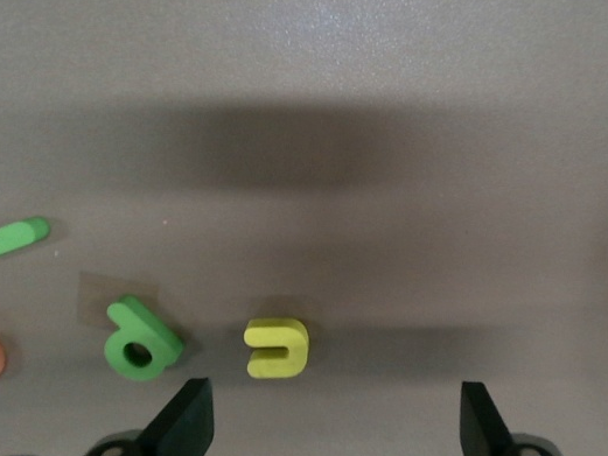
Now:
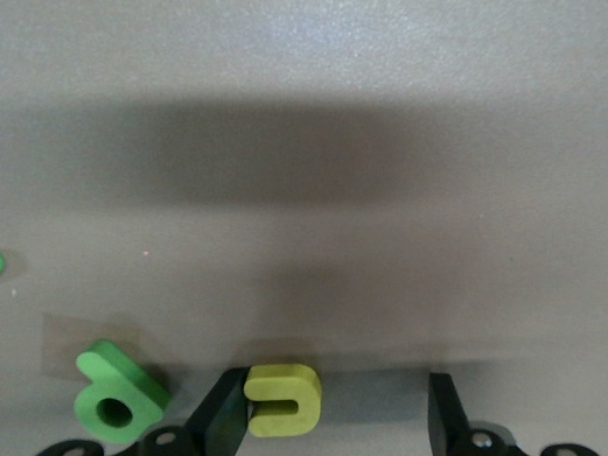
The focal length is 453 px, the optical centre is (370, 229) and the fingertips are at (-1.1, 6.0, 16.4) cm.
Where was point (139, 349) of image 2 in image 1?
[158, 302]
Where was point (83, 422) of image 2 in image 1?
[111, 362]
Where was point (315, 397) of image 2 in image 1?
[303, 344]
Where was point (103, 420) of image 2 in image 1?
[128, 360]
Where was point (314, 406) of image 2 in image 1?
[302, 352]
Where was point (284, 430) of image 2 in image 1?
[277, 373]
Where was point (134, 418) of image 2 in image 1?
[153, 359]
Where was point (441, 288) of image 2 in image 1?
[409, 258]
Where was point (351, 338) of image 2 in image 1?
[335, 297]
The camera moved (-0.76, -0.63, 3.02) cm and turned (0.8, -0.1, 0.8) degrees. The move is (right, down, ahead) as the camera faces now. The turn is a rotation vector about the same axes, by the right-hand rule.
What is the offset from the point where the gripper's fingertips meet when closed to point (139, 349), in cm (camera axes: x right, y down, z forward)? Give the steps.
In image 1: (158, 302)
Lens distortion: small
With the camera's turn undone = (158, 302) rotated by (-0.8, 0.1, -0.8) degrees = (160, 311)
Disparity in y = 311 - 349 = -38 px
Pixels from centre = 311 - 229 = 82 px
Depth = (focal length * move down - pixels from centre * move ahead) / disparity = (453 * (-0.63) - 82 * 3.02) / (-38) = (-285.39 - 247.64) / (-38) = -533.03 / (-38) = 14.0 cm
Right of the camera = (x - centre x) * depth / focal length = (139 - 370) * 14.0 / 453 = -7.1 cm
Down from the camera = (y - centre y) * depth / focal length = (349 - 229) * 14.0 / 453 = 3.7 cm
From the fingertips = (right, down, depth) - fingertips = (-7.1, 3.7, 14.0) - (-1.1, 6.0, 16.4) = (-6.0, -2.3, -2.4) cm
Between the fingers? no
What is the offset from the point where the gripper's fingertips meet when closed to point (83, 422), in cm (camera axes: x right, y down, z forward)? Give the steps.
In image 1: (111, 362)
Lens distortion: small
With the camera's turn undone = (111, 362) rotated by (-0.8, 0.1, -0.8) degrees = (113, 372)
Disparity in y = 372 - 422 = -50 px
Pixels from centre = 372 - 229 = 143 px
Depth = (focal length * move down - pixels from centre * move ahead) / disparity = (453 * (-0.63) - 143 * 3.02) / (-50) = (-285.39 - 431.86) / (-50) = -717.25 / (-50) = 14.3 cm
Right of the camera: about -9.2 cm
Down from the camera: about 6.2 cm
From the fingertips = (right, down, depth) - fingertips = (-9.2, 6.2, 14.3) - (-1.1, 6.0, 16.4) = (-8.1, 0.2, -2.1) cm
Between the fingers? no
